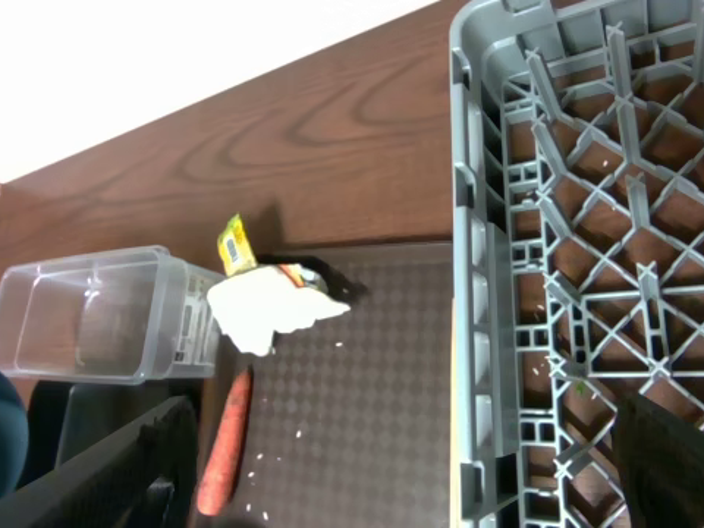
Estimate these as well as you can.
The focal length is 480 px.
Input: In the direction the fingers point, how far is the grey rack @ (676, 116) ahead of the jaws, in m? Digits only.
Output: 0.282
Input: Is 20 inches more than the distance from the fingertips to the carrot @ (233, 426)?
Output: yep
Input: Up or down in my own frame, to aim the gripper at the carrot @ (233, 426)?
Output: down
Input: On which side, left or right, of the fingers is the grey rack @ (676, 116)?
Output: right
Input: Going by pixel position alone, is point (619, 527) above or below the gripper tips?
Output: below
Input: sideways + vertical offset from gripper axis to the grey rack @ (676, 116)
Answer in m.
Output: right 0.189, up 0.025
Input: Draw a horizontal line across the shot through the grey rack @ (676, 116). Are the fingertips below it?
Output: yep
